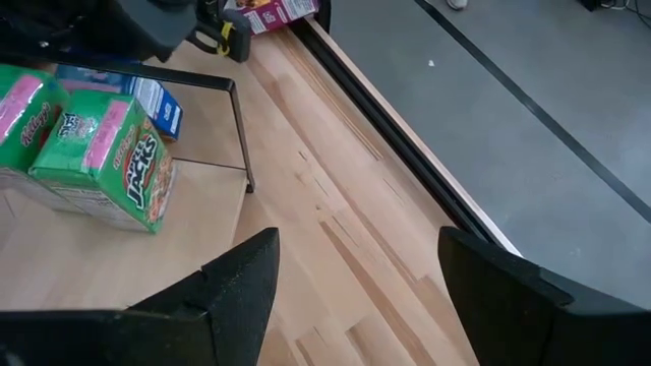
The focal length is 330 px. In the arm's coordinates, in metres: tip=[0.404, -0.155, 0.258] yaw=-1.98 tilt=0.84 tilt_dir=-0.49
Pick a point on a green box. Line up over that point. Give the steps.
Green box: pixel (35, 97)
Going straight down, the gripper lands at: (319, 319)
Offset right in the image ≈ -0.213 m
Offset up in the image ≈ 0.127 m
Image right, in the arm's axes = (cos(yaw), sin(yaw)) = (cos(-1.98), sin(-1.98)) = (-0.398, -0.917)
Image up, in the arm's axes = (-sin(yaw), cos(yaw)) = (0.917, -0.398)
Move = offset right × image right + offset up × image up = -0.213 × (-0.398, -0.917) + 0.127 × (0.917, -0.398) = (0.201, 0.145) m
Goal = tip + move = (0.404, -0.155) + (0.201, 0.145) = (0.605, -0.010) m
Length of the move = √(0.201² + 0.145²) = 0.248 m
Lined up to begin with (within 0.02 m)? 0.248 ≥ 0.02, so no
